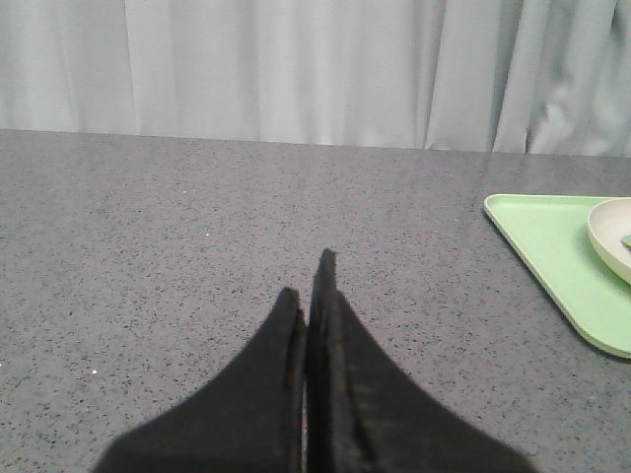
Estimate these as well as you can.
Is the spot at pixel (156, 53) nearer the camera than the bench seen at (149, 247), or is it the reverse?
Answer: The bench seen at (149, 247)
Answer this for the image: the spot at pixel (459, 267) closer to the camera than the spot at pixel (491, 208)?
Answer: Yes
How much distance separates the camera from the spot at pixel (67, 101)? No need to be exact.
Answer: About 71 centimeters
